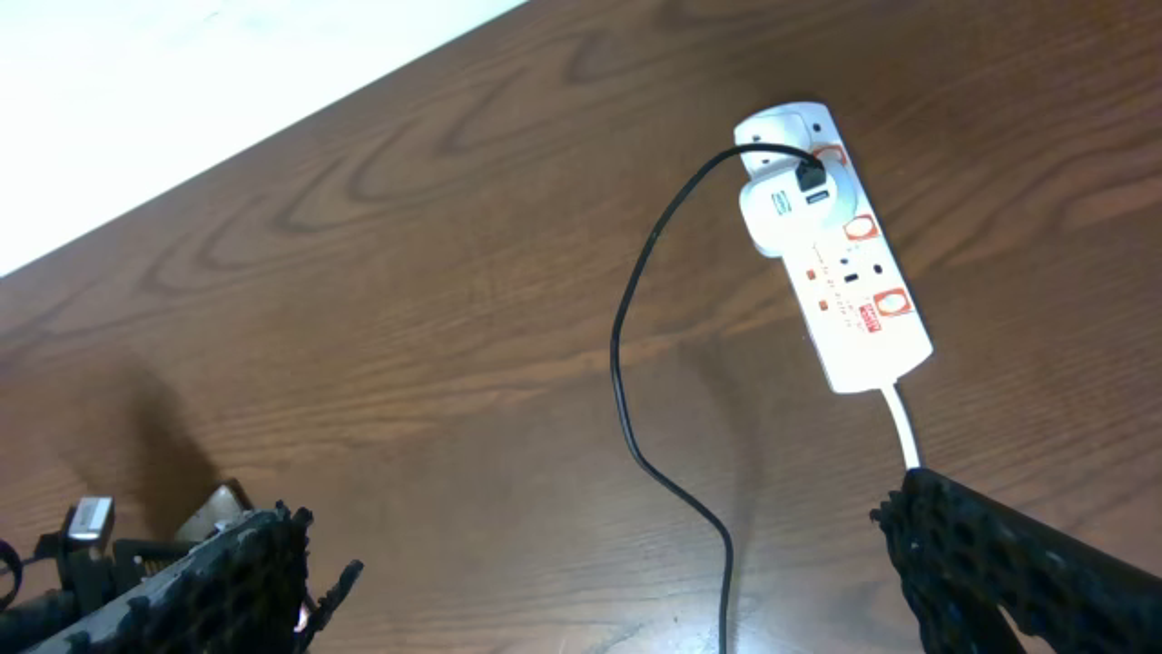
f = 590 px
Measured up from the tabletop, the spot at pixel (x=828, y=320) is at 1 in.
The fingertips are 14 in off the tabletop.
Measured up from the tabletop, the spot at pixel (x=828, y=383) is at 0 in.
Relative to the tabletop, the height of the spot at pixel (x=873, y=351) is 1 in.
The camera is 17 in above the tabletop.
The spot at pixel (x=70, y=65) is 7 in above the tabletop.
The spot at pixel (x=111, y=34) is 7 in above the tabletop.
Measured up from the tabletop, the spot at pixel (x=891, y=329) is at 1 in.
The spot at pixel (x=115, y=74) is 6 in above the tabletop.
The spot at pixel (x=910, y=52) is 0 in above the tabletop.
